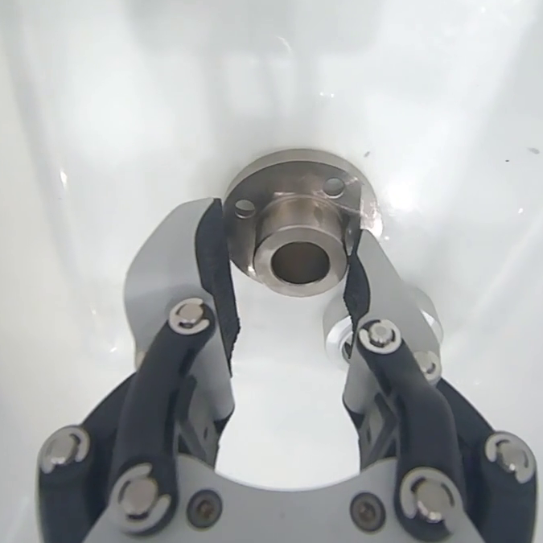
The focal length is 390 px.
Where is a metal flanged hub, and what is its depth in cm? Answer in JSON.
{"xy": [299, 247], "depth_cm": 12.3}
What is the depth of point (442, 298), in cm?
16.4
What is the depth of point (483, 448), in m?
0.072
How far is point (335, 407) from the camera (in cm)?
22.0
